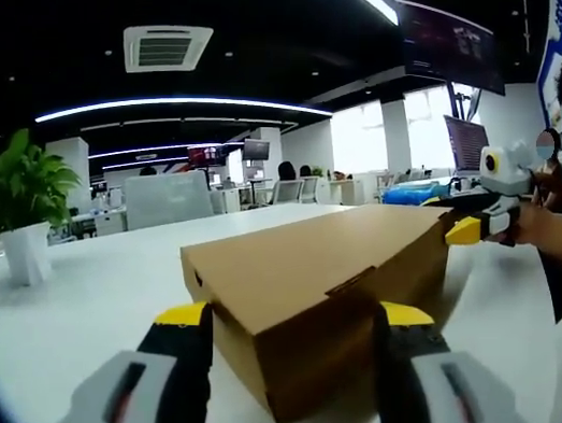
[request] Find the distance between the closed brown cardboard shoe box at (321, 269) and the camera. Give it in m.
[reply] 0.13 m
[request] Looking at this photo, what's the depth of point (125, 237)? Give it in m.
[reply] 0.74 m
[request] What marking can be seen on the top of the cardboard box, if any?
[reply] None, it looks plain
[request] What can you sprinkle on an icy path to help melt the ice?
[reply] Salt
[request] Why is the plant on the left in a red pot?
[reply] The plant's pot is white, not red.
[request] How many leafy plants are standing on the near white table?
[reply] Just one
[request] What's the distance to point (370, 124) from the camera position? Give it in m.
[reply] 4.88 m
